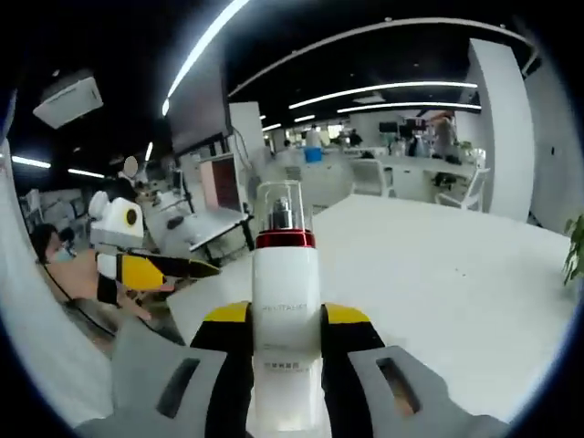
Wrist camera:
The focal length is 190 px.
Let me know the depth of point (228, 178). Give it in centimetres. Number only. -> 70.1
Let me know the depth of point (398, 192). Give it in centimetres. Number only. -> 213.0
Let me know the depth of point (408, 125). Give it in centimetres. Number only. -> 386.3
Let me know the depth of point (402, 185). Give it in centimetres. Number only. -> 206.7
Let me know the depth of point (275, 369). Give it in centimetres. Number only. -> 8.3
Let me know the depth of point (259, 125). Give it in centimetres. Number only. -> 457.0
